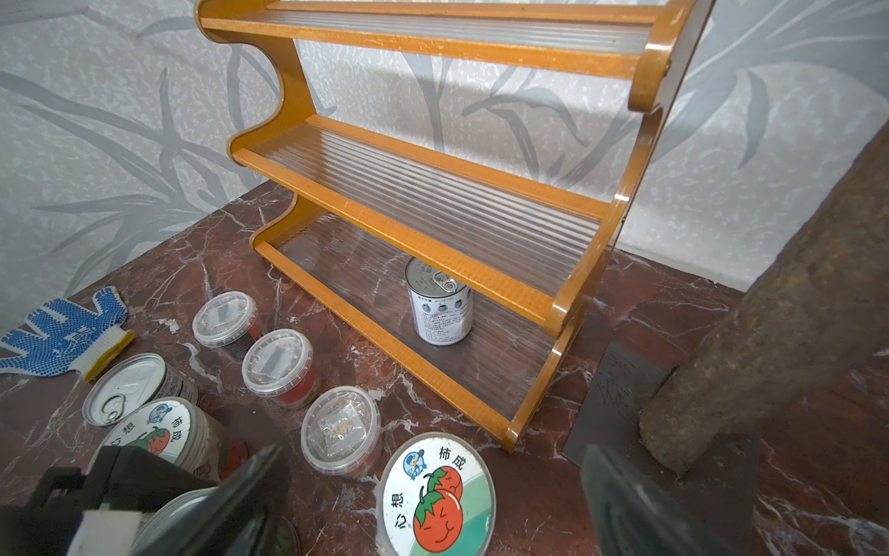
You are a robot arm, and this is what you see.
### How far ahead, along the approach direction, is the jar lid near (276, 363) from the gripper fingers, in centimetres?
19.7 centimetres.

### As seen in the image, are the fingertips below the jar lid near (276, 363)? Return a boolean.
True.

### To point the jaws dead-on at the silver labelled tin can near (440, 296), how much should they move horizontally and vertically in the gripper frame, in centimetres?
Right: 0.3 centimetres, down: 6.8 centimetres.

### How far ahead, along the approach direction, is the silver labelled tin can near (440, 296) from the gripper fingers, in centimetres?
21.6 centimetres.

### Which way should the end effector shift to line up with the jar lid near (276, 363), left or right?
Left.

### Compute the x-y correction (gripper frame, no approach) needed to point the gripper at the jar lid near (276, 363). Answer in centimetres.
Left: 17.1 centimetres, down: 13.6 centimetres.

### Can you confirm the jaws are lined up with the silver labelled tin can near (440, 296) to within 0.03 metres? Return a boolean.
False

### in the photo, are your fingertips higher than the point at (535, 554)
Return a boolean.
True.

